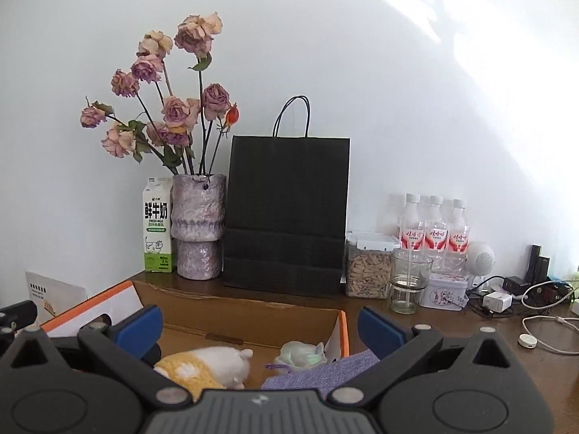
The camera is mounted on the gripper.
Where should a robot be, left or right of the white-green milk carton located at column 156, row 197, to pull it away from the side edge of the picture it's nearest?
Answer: right
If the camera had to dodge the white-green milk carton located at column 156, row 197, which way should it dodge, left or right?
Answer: right
